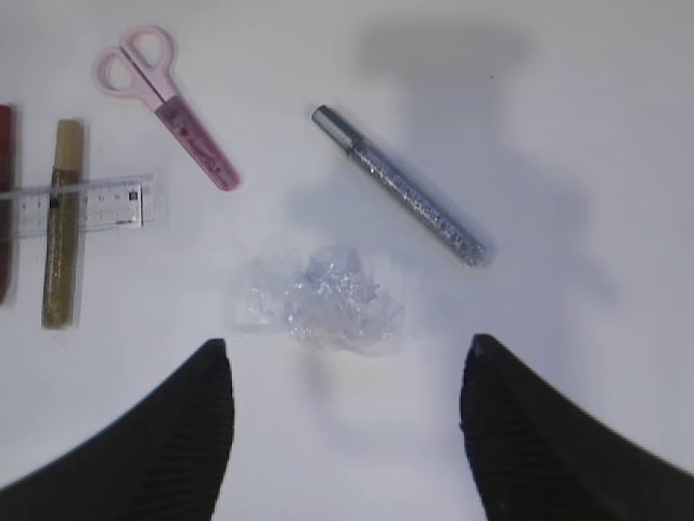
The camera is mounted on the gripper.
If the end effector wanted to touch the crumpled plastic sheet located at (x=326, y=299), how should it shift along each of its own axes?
Left 0.7 centimetres, down 8.6 centimetres and forward 16.9 centimetres
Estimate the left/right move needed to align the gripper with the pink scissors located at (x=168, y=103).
Left 10.3 centimetres
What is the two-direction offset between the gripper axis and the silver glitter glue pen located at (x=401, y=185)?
Right 3.6 centimetres and down 2.2 centimetres
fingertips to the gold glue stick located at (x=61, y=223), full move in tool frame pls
Left 16.7 centimetres, down 5.1 centimetres and forward 20.4 centimetres
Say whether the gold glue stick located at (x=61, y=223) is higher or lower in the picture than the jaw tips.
Higher
